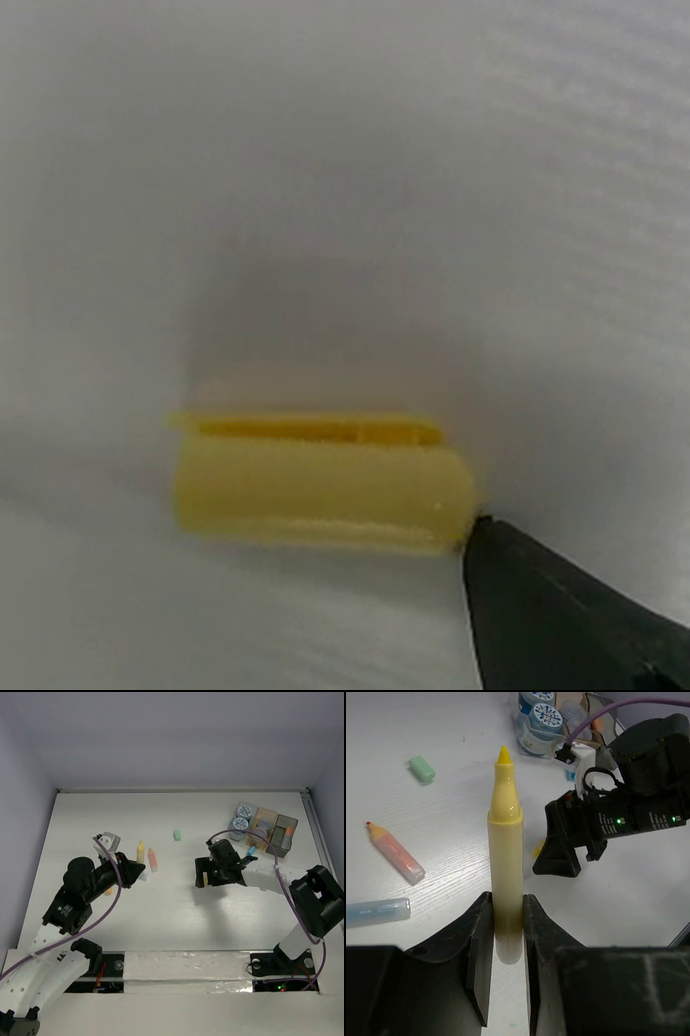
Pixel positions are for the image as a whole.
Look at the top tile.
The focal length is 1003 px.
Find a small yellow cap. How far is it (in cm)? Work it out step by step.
Location: (322, 491)
Edge pixels: (174, 467), (479, 488)
Size in pixels = √((479 - 174)² + (488 - 467)²) = 306 px
Actual size ≈ 4.4 cm
Depth = focal length × actual size / size in pixels = 1003 × 4.4 / 306 = 14.4 cm
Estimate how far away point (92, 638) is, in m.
0.17
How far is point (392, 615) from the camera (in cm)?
15.7
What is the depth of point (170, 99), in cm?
13.9
